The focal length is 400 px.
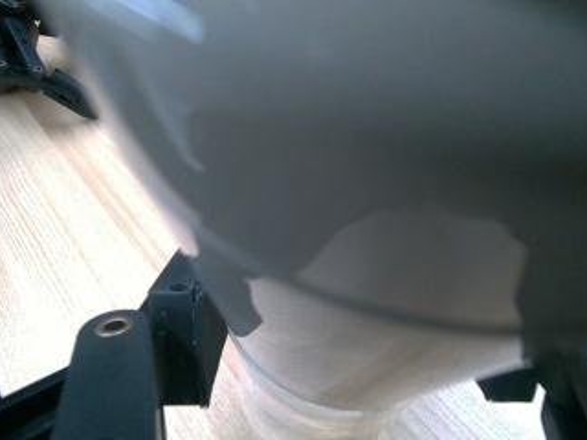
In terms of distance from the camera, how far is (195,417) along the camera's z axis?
0.164 meters

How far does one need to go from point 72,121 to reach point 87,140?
0.101ft

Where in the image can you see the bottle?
(386,275)

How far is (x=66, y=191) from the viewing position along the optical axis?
25.7cm

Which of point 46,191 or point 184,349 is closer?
point 184,349

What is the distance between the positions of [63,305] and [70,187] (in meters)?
0.090

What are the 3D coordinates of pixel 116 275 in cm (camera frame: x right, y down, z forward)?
(-9.5, 3.0, 21.3)

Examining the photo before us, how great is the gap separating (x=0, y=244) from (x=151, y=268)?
0.095 metres

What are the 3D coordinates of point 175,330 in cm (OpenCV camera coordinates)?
(-2.2, 2.1, 7.4)

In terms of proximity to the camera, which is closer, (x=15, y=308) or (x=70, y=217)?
(x=15, y=308)

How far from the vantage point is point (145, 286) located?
0.207 metres

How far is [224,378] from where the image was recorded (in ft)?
0.571

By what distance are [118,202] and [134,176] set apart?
0.023 metres

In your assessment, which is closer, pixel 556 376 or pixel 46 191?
pixel 556 376

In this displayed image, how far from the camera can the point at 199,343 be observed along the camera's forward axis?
0.074 m

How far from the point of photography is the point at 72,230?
0.772 feet

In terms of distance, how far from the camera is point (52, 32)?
33.9 cm

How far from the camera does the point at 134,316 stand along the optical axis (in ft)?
0.231
